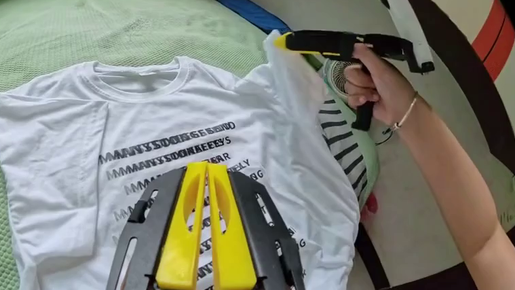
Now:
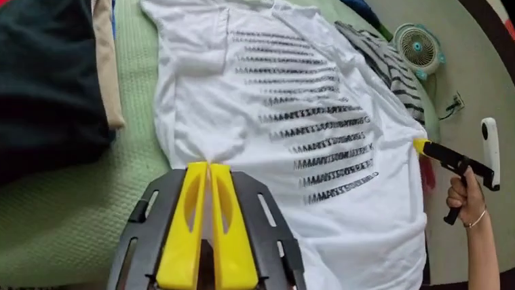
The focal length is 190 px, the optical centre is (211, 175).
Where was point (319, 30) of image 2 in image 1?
[240, 101]
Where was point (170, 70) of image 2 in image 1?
[31, 268]
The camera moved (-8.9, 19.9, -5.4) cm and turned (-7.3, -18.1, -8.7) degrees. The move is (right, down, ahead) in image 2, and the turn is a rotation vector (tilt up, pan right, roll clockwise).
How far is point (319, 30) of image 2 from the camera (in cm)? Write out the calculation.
Same point in image 1: (240, 101)
Lens distortion: too large to triangulate
Depth by eye ≈ 36.2 cm
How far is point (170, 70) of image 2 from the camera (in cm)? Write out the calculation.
Same point in image 1: (31, 268)
Lens distortion: too large to triangulate
Depth by eye ≈ 24.6 cm
